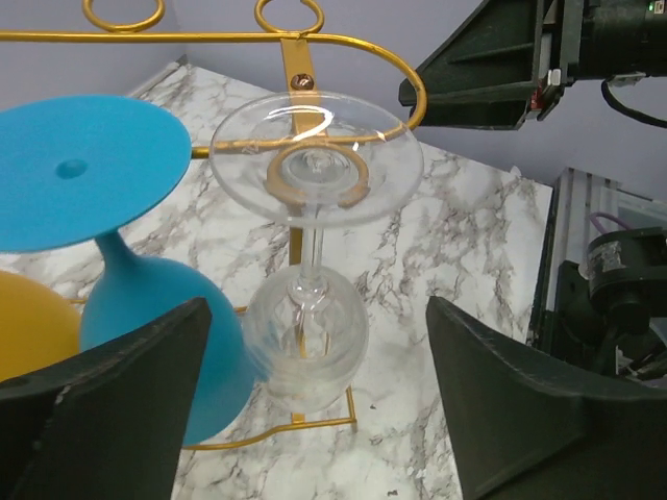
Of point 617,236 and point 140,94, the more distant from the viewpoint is point 140,94.
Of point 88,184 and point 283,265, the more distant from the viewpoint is point 283,265.
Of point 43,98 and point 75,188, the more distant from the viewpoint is point 43,98.
